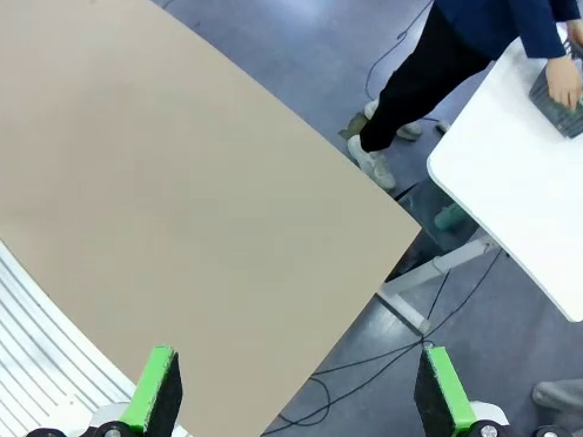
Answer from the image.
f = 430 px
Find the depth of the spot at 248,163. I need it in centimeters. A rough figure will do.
82 centimeters
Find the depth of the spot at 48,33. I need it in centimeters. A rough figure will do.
82 centimeters
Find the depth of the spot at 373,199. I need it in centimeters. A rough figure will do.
86 centimeters
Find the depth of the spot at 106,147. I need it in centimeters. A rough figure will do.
76 centimeters
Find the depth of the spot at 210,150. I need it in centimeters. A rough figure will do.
81 centimeters
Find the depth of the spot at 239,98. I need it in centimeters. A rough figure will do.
87 centimeters
